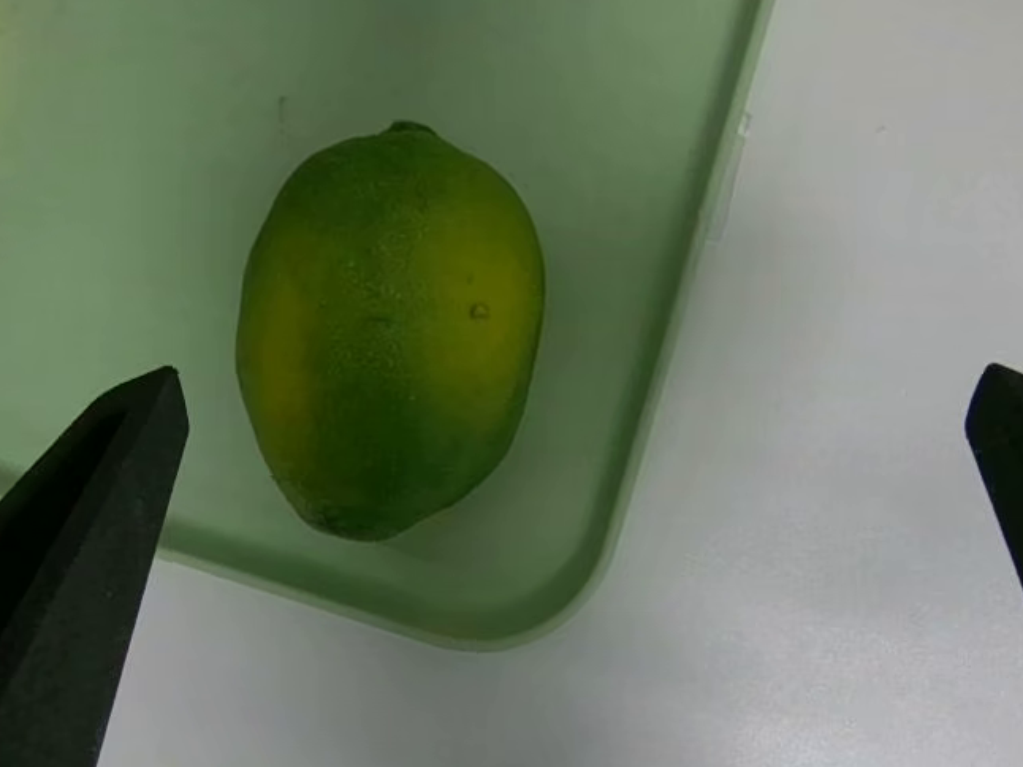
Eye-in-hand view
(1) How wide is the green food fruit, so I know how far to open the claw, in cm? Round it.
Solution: 6 cm
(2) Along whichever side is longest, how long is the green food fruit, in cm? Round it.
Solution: About 8 cm, I think.
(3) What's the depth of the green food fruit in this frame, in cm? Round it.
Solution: About 19 cm.
